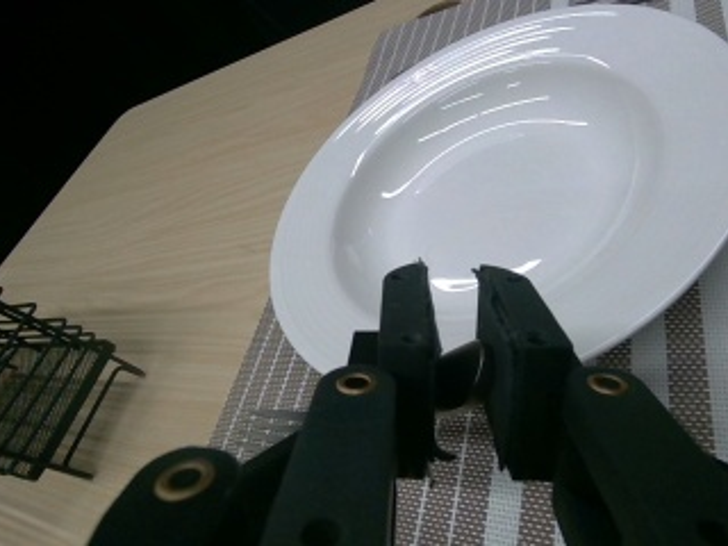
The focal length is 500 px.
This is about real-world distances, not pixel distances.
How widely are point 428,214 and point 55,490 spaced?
0.888ft

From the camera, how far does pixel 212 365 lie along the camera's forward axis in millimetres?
293

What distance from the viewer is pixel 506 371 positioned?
78 millimetres

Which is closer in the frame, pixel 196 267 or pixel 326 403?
pixel 326 403

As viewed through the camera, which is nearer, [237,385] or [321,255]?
[321,255]

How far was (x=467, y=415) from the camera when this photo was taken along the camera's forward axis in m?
0.186

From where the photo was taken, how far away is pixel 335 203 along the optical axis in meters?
0.265

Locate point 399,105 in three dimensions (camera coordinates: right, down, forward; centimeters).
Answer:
(2.1, -9.6, 28.1)

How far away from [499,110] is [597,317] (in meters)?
0.153

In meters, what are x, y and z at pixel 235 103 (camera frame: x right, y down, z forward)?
(-0.132, -0.177, 0.528)

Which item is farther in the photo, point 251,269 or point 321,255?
point 251,269

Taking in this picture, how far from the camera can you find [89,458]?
1.005 ft

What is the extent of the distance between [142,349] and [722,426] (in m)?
0.328

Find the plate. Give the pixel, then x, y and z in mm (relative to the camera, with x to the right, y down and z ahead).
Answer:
(565,146), at (96, -61, 228)

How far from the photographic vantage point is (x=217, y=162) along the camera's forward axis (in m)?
0.461

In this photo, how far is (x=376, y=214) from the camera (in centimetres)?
26.7

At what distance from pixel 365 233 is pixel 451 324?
0.079 metres

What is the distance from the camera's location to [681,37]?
18.9 centimetres
